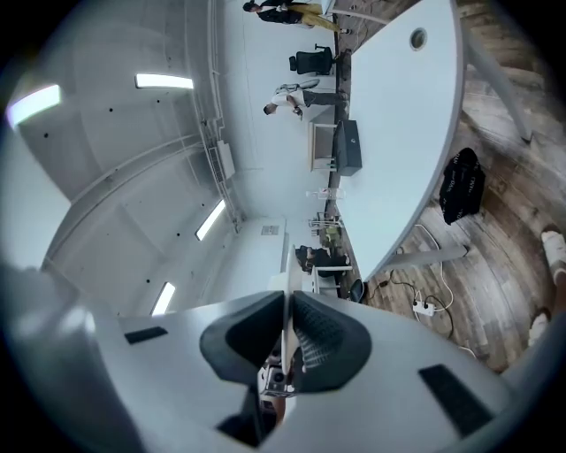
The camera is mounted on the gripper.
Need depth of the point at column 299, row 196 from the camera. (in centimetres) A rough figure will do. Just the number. 412
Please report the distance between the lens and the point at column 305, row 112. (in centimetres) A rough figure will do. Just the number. 260
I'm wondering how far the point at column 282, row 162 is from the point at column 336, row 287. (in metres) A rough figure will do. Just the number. 3.47
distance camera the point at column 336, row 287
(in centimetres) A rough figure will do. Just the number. 282
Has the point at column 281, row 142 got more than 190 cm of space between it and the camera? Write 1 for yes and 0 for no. 1
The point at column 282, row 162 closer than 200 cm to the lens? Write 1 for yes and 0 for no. 0
